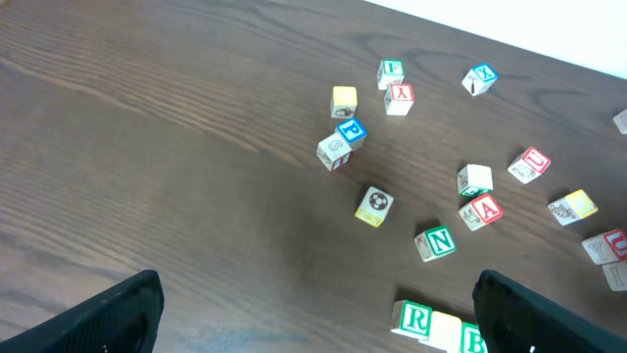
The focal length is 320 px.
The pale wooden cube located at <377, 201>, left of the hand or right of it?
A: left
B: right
B

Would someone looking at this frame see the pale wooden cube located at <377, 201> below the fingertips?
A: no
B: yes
A

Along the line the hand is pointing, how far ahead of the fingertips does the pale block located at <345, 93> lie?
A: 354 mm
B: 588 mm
A

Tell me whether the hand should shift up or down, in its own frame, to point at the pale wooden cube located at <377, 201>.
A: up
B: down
B

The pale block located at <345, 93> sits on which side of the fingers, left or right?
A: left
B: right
B

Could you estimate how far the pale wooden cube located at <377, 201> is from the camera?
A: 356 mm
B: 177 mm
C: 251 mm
A

